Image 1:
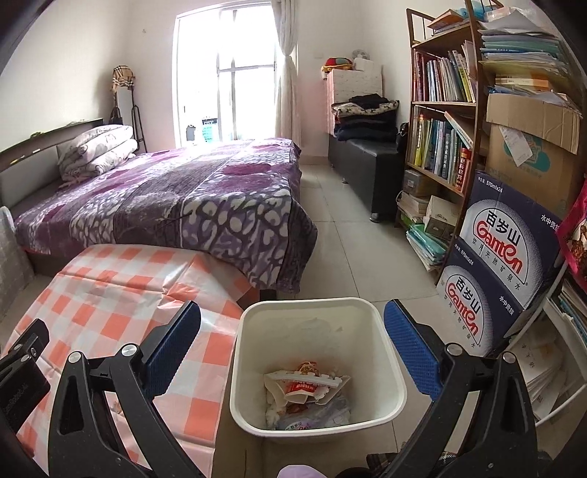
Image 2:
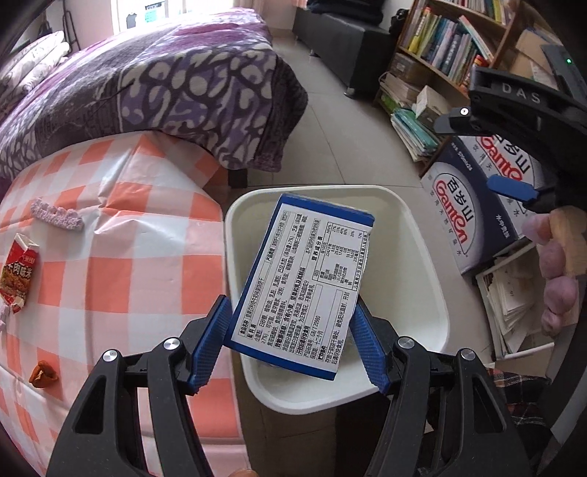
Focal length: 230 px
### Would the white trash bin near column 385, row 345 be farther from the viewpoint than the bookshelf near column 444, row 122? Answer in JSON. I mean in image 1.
{"value": false}

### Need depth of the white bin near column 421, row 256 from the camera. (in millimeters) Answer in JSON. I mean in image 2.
{"value_mm": 244}

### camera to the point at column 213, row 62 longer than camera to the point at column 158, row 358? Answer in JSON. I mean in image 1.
{"value": true}

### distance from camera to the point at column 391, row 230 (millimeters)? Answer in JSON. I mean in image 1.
{"value_mm": 1171}

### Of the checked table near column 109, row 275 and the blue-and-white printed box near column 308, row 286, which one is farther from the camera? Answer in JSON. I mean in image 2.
{"value": "checked table"}

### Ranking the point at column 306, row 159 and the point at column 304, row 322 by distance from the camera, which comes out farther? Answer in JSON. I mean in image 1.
{"value": "point at column 306, row 159"}

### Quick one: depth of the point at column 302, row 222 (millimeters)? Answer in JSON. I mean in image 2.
{"value_mm": 123}

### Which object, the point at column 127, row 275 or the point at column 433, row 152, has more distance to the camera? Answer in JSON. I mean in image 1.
{"value": "point at column 433, row 152"}

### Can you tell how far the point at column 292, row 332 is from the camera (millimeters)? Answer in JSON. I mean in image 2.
{"value_mm": 102}

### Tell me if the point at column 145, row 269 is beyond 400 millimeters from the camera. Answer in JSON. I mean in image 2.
{"value": false}

